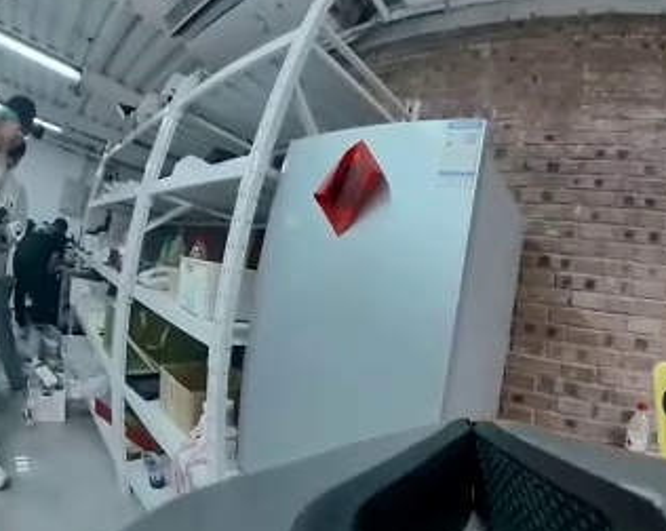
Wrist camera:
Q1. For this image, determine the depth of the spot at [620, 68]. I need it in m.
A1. 0.760 meters

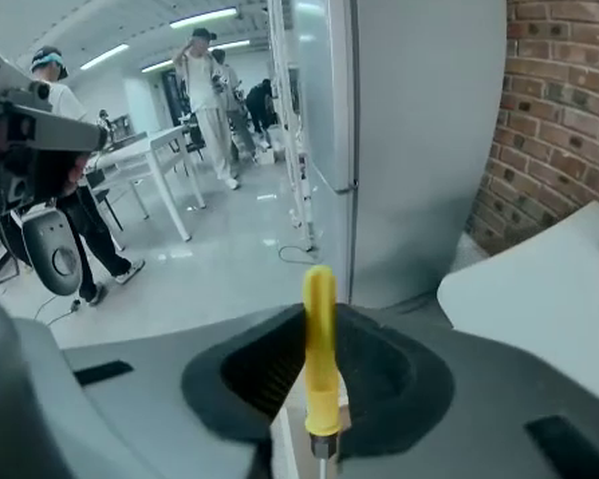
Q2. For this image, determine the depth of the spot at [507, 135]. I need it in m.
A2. 0.400 meters

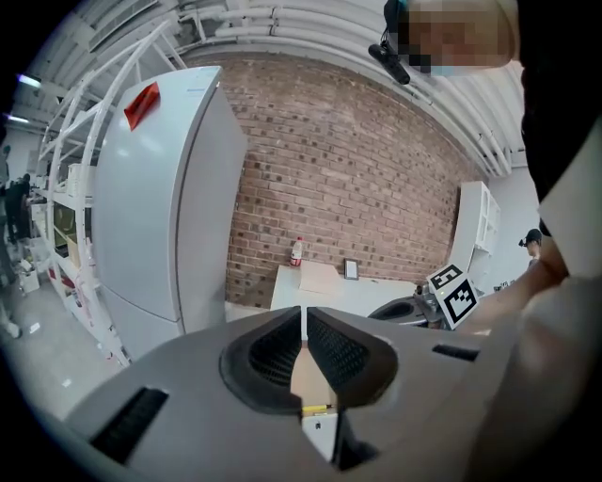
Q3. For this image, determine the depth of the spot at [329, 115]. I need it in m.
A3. 0.875 meters

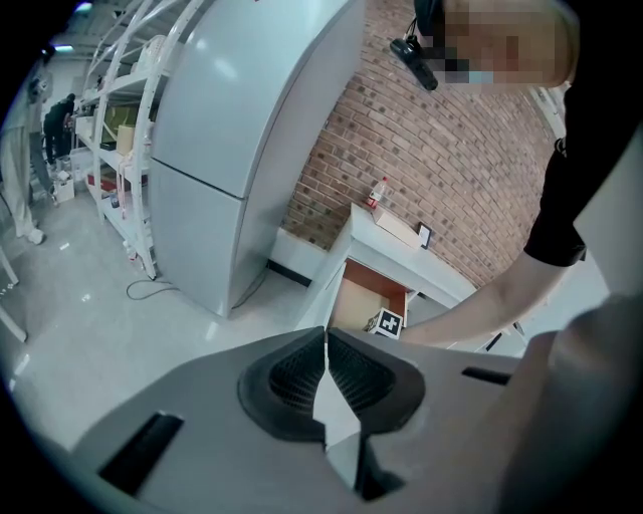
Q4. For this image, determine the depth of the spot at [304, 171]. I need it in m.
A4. 0.874 meters

